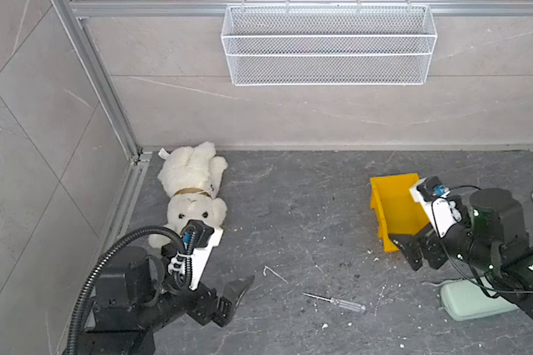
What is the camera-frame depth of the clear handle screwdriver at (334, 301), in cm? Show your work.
Edge pixels: (305, 292), (364, 310)
True size ≈ 13.4 cm
Size in the image = √((364 − 305)² + (310 − 292)²) = 62 px
Focal length ≈ 440 px
Depth = focal length × true size ÷ size in the image = 440 × 13.4 ÷ 62 = 95.1 cm
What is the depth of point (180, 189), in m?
1.038
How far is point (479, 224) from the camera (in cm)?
61.1
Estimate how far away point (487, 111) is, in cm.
118.0
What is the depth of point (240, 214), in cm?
109.4
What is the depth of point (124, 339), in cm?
48.6
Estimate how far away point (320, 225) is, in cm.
107.1
